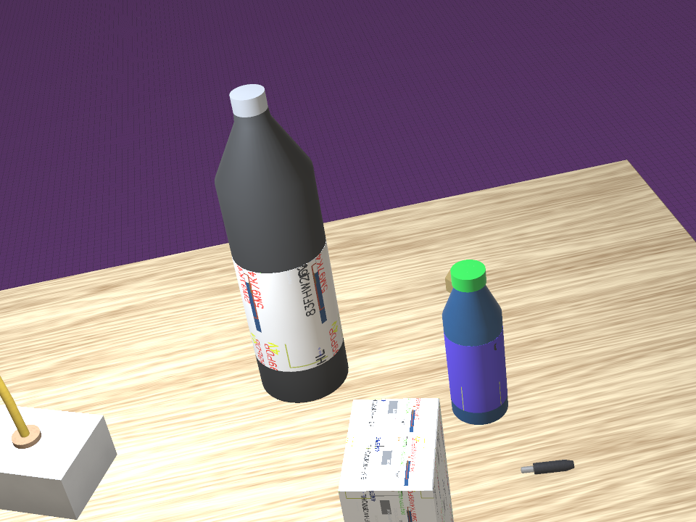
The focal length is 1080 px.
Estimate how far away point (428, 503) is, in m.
0.726
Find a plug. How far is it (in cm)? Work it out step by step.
Location: (549, 467)
Edges: (521, 470), (573, 464)
Size in the image = √((573 − 521)² + (470 − 464)²) = 52 px
Physical size ≈ 4.4 cm
Depth = focal length × physical size ÷ size in the image = 1080 × 4.4 ÷ 52 = 91.4 cm
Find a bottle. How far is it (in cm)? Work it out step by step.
Location: (280, 254)
Edges: (231, 253), (324, 232)
Size in the image = √((324 − 231)² + (253 − 232)²) = 95 px
Physical size ≈ 8.5 cm
Depth = focal length × physical size ÷ size in the image = 1080 × 8.5 ÷ 95 = 96.6 cm
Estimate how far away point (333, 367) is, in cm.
103.6
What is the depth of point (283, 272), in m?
0.954
